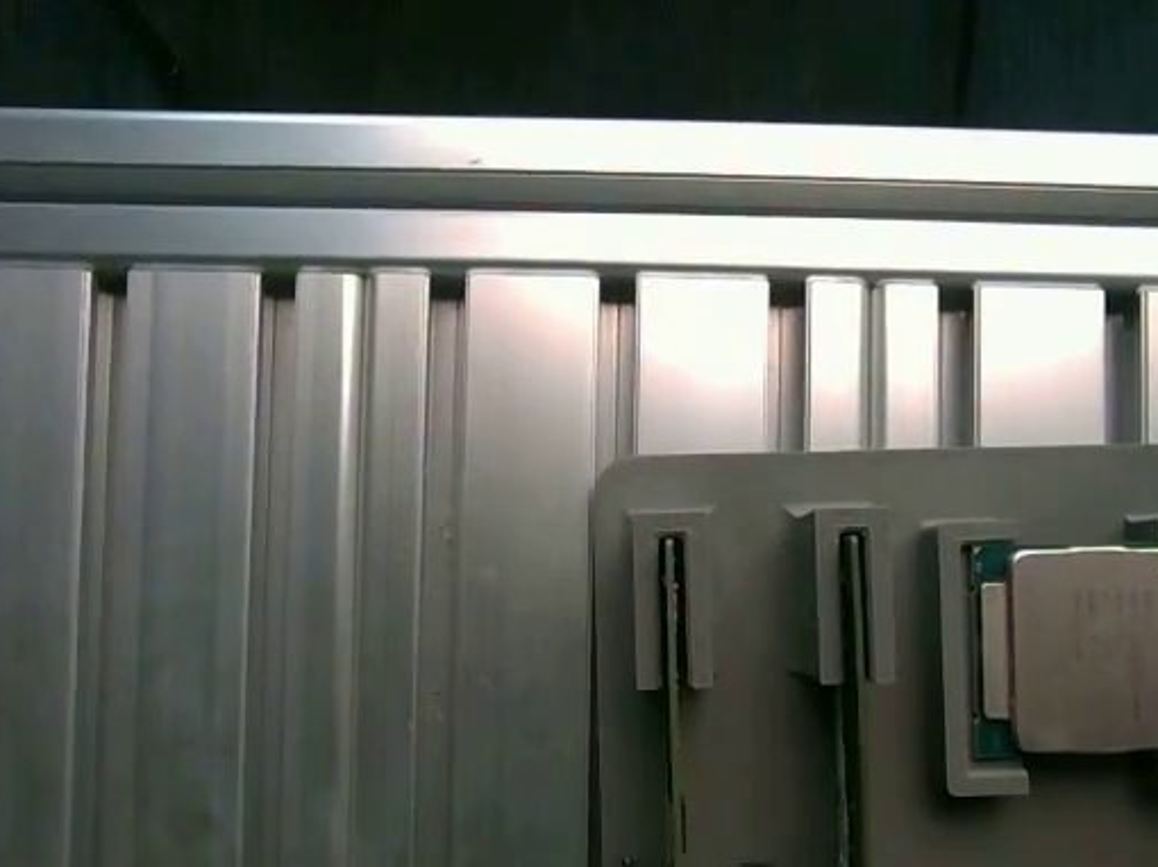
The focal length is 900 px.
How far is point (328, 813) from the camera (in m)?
0.204
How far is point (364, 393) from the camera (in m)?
0.209
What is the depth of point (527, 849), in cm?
20.3
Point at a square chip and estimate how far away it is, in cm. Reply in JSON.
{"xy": [1102, 647], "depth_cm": 18.6}
